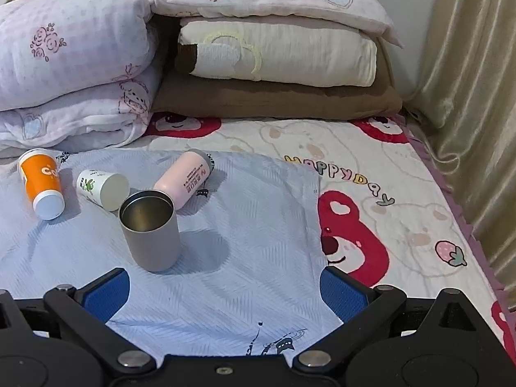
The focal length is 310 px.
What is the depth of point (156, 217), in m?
0.413
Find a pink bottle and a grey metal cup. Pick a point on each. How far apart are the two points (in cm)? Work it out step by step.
Pink bottle: pixel (194, 165), depth: about 52.5 cm
Grey metal cup: pixel (158, 246), depth: about 39.4 cm
Gap across the image: about 12.7 cm
Depth gap = 52.5 - 39.4 = 13.1 cm
Straight-line distance = sqrt(gap across the image^2 + depth gap^2) = sqrt(12.7^2 + 13.1^2) = 18.2 cm
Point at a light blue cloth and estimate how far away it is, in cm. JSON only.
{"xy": [251, 261], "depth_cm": 45.9}
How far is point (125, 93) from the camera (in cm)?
62.1
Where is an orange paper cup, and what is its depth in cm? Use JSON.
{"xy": [37, 165], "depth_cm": 50.0}
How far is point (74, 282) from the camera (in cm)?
42.1
